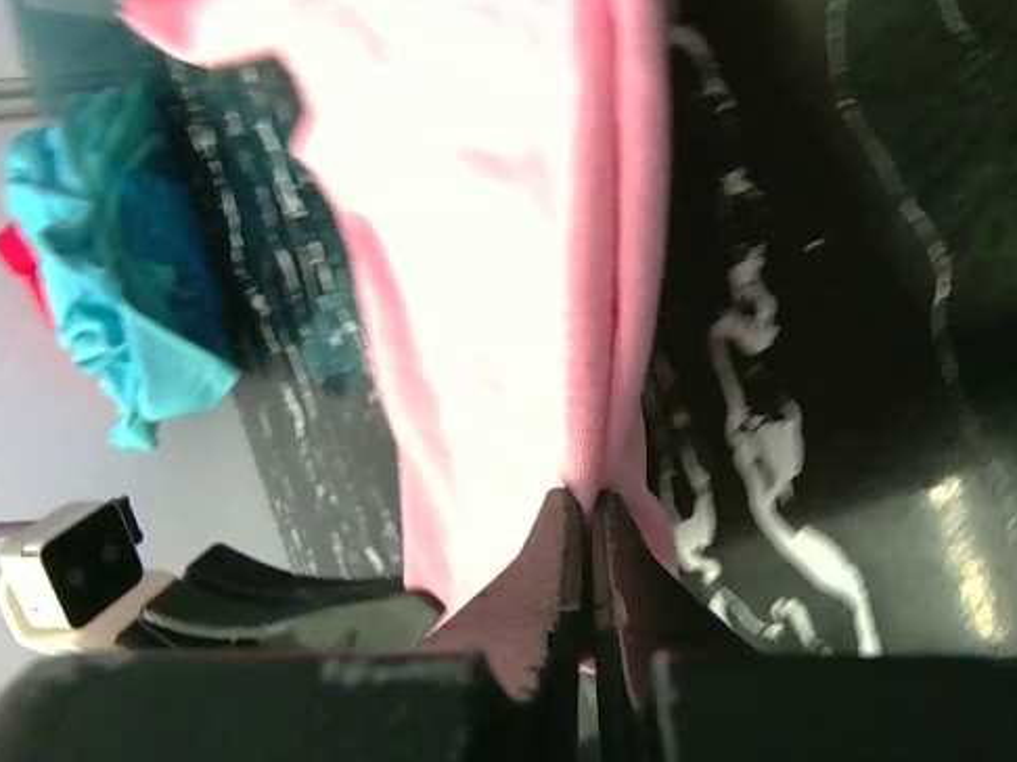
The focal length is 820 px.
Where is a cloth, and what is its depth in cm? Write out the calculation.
Pixel: (99, 202)
Endpoints: (66, 118), (178, 415)
Span in the image = sqrt((178 - 66)^2 + (415 - 118)^2) = 317 px
True span: about 25.2 cm
Distance from the camera = focal length * true span / span in the image = 820 * 25.2 / 317 = 65.2 cm
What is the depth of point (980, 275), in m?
0.14
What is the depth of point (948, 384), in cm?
14.7
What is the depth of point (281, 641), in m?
0.32
